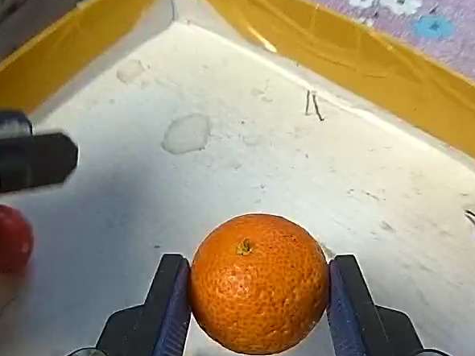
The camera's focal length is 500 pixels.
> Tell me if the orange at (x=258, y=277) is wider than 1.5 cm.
yes
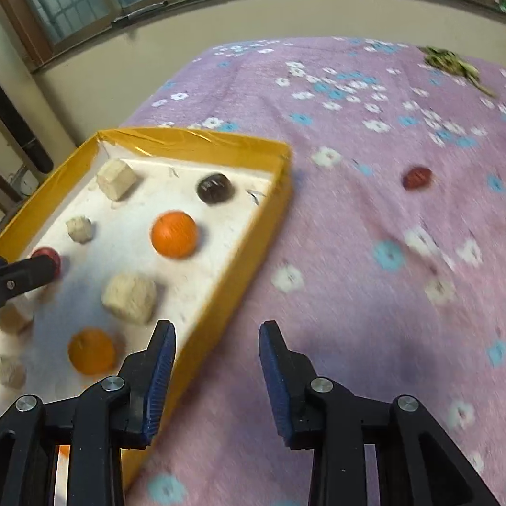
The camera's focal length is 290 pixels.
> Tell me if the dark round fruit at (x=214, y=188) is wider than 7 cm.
no
